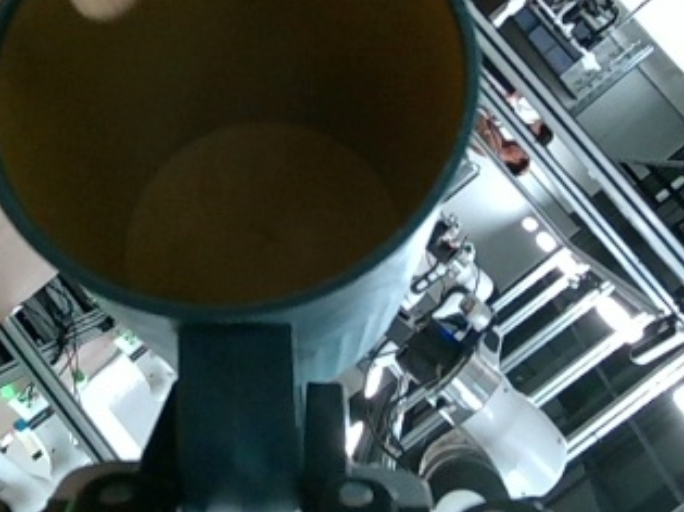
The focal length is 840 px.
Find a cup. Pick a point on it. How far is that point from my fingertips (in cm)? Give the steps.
Where the fingertips would meet: at (255, 459), depth ≈ 16.4 cm
Cup: at (231, 159), depth ≈ 20.8 cm
Ahead = object depth - fingertip depth = 20.8 - 16.4 = 4.4 cm
Right of the fingertips ≈ -0.9 cm
Down from the fingertips ≈ -5.8 cm
Straight-line distance = √(ahead² + right² + down²) = √(4.4² + (-0.9)² + (-5.8)²) = 7.3 cm
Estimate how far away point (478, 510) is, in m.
0.113
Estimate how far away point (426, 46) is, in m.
0.152
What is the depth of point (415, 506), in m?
0.124
